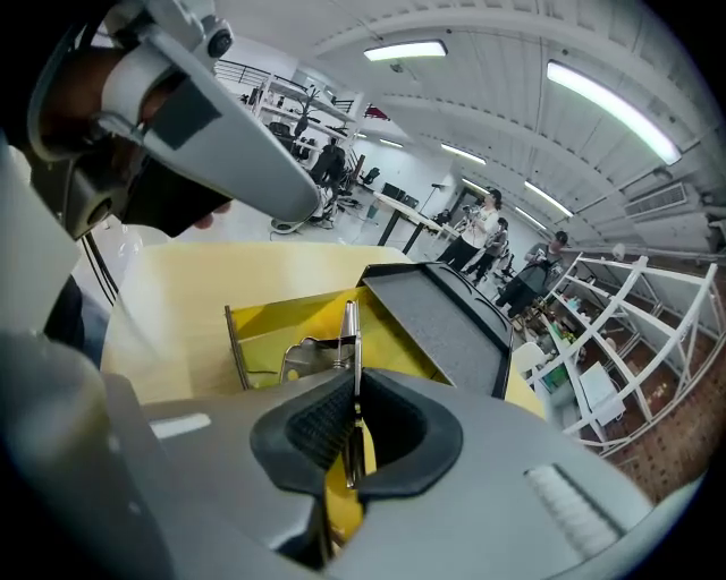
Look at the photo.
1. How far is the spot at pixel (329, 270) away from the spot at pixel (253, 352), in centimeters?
Approximately 47.7 centimetres
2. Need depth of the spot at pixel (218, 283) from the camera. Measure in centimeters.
Approximately 45.1 centimetres
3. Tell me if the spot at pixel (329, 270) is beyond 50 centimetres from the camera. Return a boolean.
True
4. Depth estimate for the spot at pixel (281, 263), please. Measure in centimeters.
Approximately 65.7 centimetres
